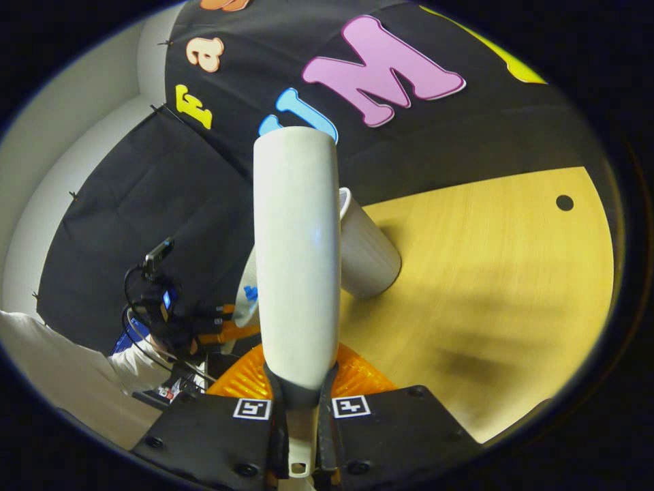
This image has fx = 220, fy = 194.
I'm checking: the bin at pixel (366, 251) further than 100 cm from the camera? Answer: no
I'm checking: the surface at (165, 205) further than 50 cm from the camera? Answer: yes
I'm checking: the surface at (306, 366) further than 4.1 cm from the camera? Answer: yes
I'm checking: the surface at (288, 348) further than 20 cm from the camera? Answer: no
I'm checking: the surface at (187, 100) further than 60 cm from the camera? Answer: yes
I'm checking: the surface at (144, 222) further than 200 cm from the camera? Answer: no
